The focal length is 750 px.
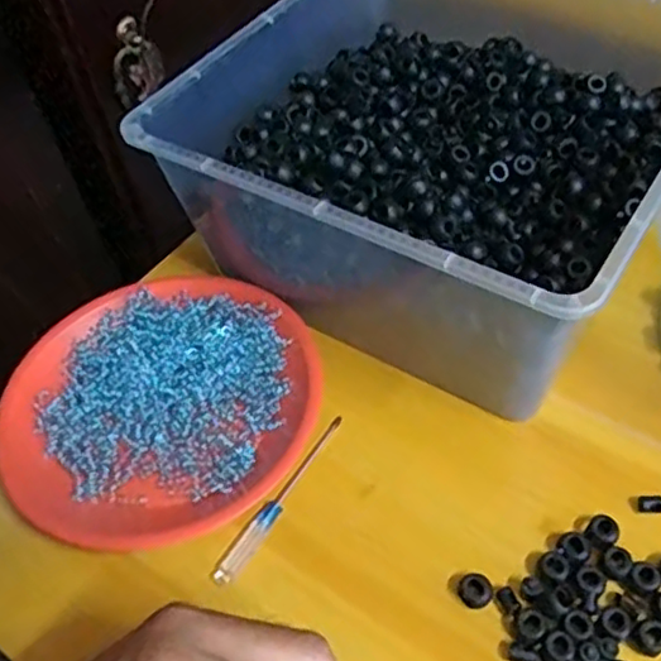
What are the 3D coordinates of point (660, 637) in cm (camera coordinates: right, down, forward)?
(16.5, 15.4, 36.7)

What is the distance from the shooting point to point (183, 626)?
0.857 feet

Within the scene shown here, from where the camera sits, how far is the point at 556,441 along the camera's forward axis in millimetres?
446

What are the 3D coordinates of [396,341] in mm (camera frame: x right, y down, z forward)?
(42, 7, 471)

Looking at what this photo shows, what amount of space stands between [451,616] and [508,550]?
0.049m

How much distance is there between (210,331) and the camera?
19.86 inches

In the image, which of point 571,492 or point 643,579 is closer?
point 643,579

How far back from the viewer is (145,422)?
477 millimetres

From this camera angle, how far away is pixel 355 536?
426 millimetres

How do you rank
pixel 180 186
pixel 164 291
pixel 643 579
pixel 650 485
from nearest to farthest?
pixel 643 579 → pixel 650 485 → pixel 180 186 → pixel 164 291

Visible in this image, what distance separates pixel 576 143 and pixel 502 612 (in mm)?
303

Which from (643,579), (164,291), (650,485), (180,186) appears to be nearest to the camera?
(643,579)

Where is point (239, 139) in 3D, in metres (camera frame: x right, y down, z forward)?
(-0.061, -0.129, 0.508)

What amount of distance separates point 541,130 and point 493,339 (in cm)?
19.1

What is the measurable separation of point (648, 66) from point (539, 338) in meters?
0.262

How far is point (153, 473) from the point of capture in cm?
46.1

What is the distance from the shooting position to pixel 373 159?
0.489m

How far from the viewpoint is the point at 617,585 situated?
0.387 meters

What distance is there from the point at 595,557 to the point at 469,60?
14.02 inches

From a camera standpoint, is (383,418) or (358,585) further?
(383,418)

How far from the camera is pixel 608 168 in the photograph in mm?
481

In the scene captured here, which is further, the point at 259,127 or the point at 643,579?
the point at 259,127

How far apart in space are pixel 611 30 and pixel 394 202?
0.212 metres
